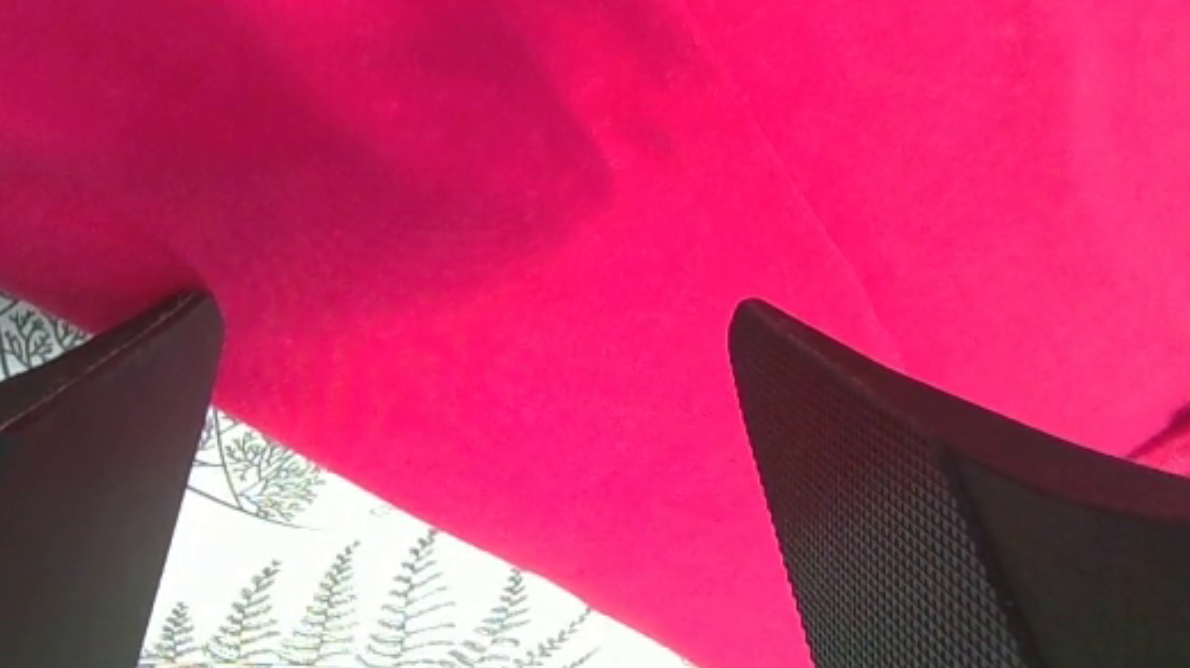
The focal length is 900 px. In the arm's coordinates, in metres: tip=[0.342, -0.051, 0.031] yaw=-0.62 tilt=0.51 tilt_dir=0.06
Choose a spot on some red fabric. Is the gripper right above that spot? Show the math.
Red fabric: at (495, 14)
Going straight down, the gripper lands at: (431, 264)
Gap right in the picture ≈ 0.011 m
Gap up in the picture ≈ 0.046 m
Picture right, in the arm's axes = (cos(yaw), sin(yaw)) = (cos(-0.62), sin(-0.62)) = (0.814, -0.581)
Picture up, in the arm's axes = (-sin(yaw), cos(yaw)) = (0.581, 0.814)
Move = gap right * picture right + gap up * picture up = 0.011 * (0.814, -0.581) + 0.046 * (0.581, 0.814) = (0.036, 0.031) m
Target = tip + move = (0.342, -0.051) + (0.036, 0.031) = (0.378, -0.020) m
Distance to move = sqrt(0.036^2 + 0.031^2) = 0.048 m
Lined up (within 0.02 m)? 0.048 >= 0.02, so no
